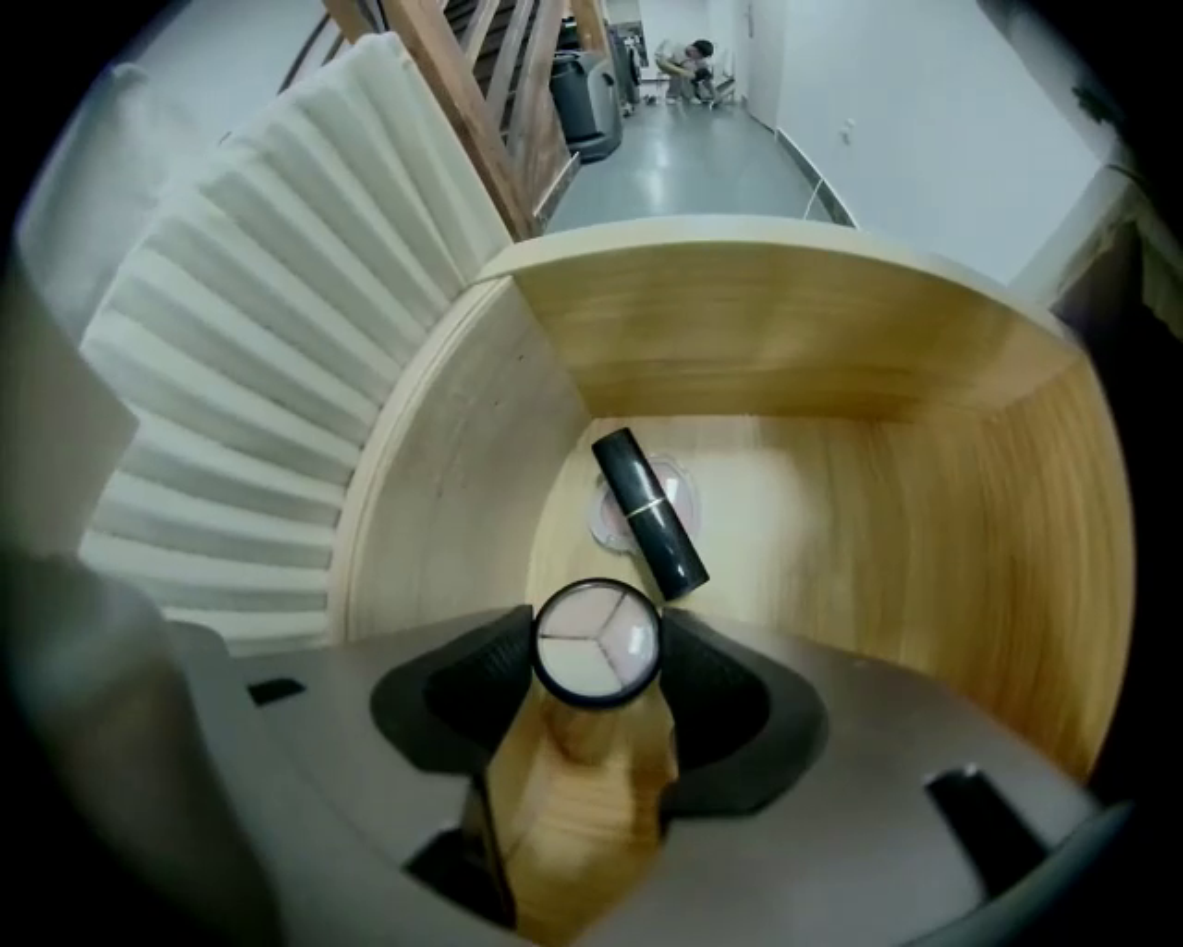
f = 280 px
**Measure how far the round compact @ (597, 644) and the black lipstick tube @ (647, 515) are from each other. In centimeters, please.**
It's about 5.6 centimeters.

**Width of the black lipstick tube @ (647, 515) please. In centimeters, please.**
2.0 centimeters

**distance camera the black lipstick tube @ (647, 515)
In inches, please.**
4.7 inches from the camera.

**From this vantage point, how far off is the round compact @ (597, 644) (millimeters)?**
Maybe 91 millimeters.

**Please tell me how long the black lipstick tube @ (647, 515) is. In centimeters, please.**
That's around 8.0 centimeters.

